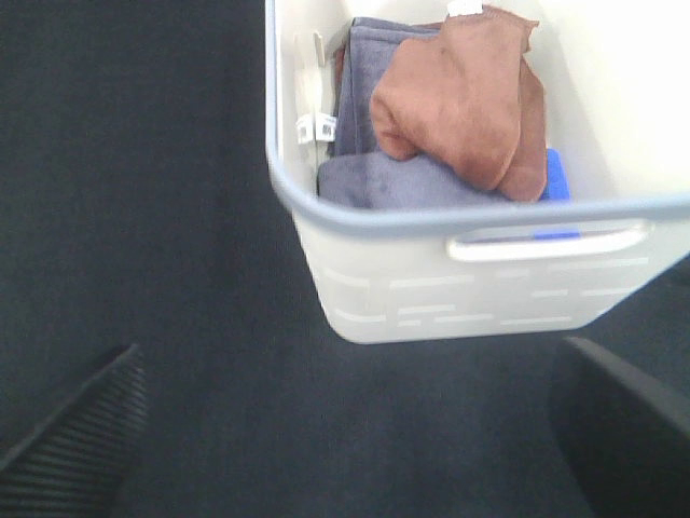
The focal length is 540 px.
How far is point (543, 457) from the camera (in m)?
0.39
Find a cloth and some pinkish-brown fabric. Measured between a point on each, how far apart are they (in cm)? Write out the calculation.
Cloth: at (370, 180), depth ≈ 43.5 cm
Pinkish-brown fabric: at (456, 96), depth ≈ 40.3 cm
Difference across the image ≈ 8.6 cm
Depth difference = 43.5 - 40.3 = 3.2 cm
Straight-line distance = √(difference across the image² + depth difference²) = √(8.6² + 3.2²) = 9.2 cm
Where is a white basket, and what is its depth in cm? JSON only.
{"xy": [460, 272], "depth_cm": 29.3}
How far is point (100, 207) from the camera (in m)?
0.47
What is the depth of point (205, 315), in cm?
43.1
